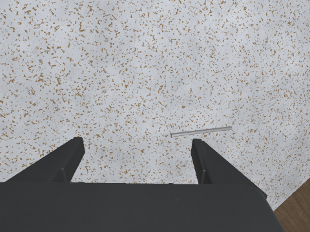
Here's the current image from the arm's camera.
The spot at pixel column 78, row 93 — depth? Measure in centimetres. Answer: The spot at pixel column 78, row 93 sits about 20.6 centimetres away.
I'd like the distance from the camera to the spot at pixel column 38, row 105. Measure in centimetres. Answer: Somewhere near 20.0 centimetres.
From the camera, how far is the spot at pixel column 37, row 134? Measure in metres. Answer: About 0.206 metres from the camera.
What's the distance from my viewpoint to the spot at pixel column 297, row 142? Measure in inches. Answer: Close to 11.3 inches.
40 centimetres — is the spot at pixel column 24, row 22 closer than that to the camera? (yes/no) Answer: Yes.
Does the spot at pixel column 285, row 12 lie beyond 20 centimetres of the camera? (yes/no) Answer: Yes.
